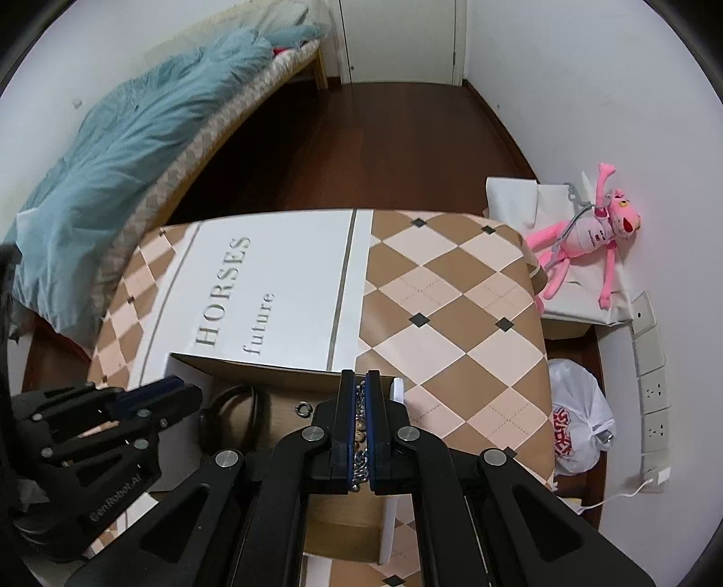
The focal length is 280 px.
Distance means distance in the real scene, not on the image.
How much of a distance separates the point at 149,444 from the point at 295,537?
85 millimetres

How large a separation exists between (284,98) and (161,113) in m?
1.607

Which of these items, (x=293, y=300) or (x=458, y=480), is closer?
(x=458, y=480)

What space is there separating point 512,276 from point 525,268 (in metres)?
0.024

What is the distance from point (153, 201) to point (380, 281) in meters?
0.539

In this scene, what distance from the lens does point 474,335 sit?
236 mm

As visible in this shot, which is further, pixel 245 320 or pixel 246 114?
pixel 246 114

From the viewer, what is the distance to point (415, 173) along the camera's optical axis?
40.01 inches

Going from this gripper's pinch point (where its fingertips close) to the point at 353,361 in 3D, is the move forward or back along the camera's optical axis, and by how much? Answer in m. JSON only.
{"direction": "forward", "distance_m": 0.108}

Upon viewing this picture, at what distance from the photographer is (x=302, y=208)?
0.971m

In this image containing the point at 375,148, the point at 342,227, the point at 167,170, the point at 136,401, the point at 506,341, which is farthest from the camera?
the point at 375,148

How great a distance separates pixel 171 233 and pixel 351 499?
0.418 meters

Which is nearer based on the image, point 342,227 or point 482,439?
point 482,439

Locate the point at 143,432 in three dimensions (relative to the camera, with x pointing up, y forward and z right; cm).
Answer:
(-5.7, 8.8, -9.8)

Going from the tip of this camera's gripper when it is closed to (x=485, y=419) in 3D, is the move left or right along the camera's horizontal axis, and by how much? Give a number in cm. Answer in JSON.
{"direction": "right", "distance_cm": 10.3}

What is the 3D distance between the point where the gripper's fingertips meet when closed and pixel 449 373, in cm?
12.2

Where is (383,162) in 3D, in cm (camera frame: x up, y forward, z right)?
(61.3, 106.5, 10.0)

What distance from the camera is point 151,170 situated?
0.415 metres

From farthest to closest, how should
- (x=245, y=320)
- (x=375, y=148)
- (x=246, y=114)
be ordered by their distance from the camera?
(x=375, y=148) > (x=246, y=114) > (x=245, y=320)

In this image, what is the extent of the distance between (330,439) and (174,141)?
70.4cm

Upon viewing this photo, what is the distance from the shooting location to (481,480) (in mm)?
61

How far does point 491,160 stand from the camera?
3.420 feet

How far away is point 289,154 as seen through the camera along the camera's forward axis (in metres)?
1.162

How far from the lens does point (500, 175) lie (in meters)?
0.991

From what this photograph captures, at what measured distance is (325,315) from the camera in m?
0.259

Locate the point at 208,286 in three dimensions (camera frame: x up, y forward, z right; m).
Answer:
(0.023, 0.290, -0.175)

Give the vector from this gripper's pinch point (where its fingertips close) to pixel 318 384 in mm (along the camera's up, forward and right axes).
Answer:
(-19, 63, -31)
